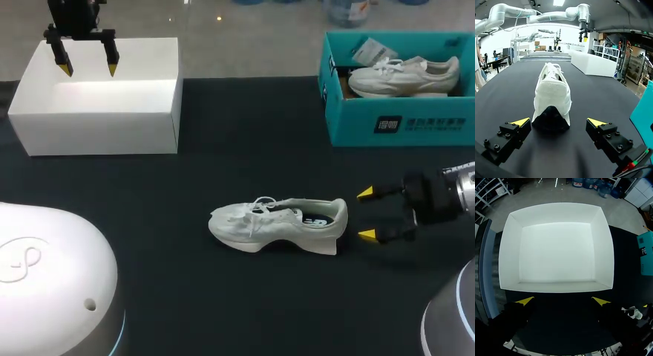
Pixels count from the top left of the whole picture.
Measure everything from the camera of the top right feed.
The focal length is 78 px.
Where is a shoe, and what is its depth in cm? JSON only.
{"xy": [552, 95], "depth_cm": 12.5}
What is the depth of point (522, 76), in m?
0.418
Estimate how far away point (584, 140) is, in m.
0.144
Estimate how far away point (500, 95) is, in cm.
25.0
